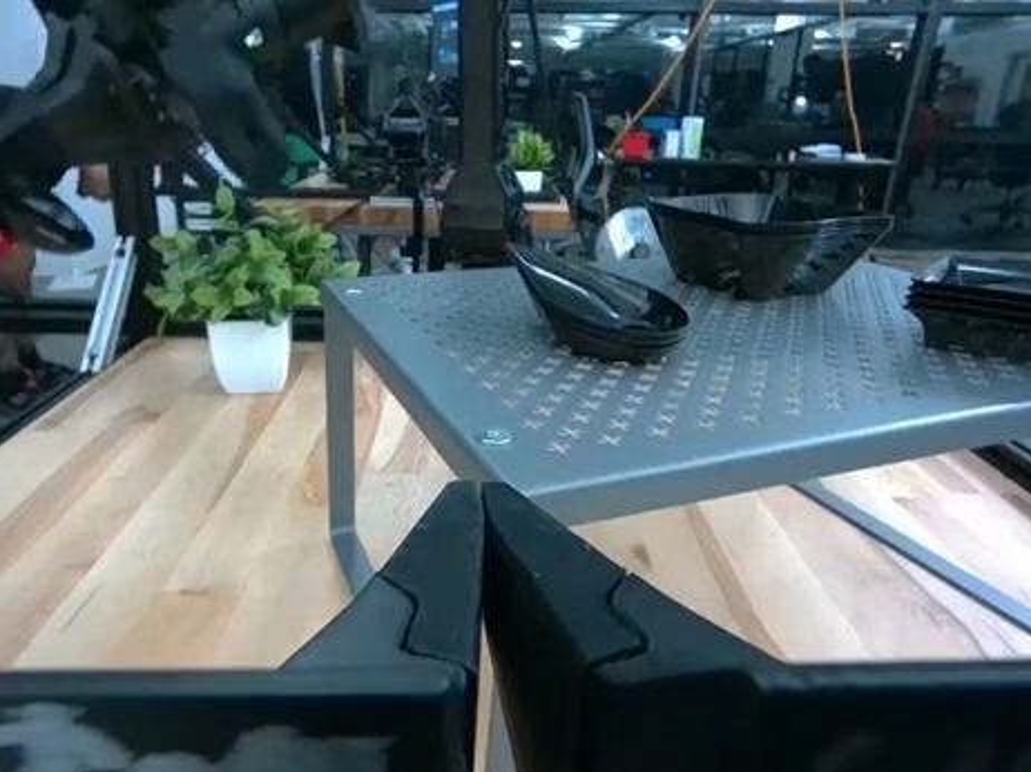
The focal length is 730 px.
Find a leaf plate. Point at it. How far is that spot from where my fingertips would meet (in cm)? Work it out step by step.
Where the fingertips would meet: pixel (496, 526), depth: about 10.9 cm
Leaf plate: pixel (601, 302), depth: about 26.3 cm
Forward = object depth - fingertip depth = 26.3 - 10.9 = 15.4 cm
Right of the fingertips: about 5.3 cm
Down from the fingertips: about -5.5 cm
Straight-line distance = sqrt(forward^2 + right^2 + down^2) = sqrt(15.4^2 + 5.3^2 + (-5.5)^2) = 17.2 cm
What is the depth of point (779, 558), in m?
0.418
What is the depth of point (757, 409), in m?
0.219
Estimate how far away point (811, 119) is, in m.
4.051
